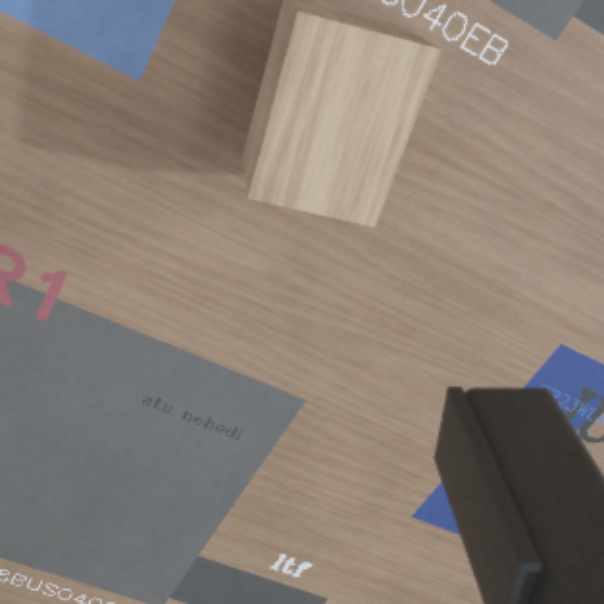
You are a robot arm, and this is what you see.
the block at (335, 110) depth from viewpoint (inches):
5.9
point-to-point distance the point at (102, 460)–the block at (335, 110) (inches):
5.9
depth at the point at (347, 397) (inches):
9.1
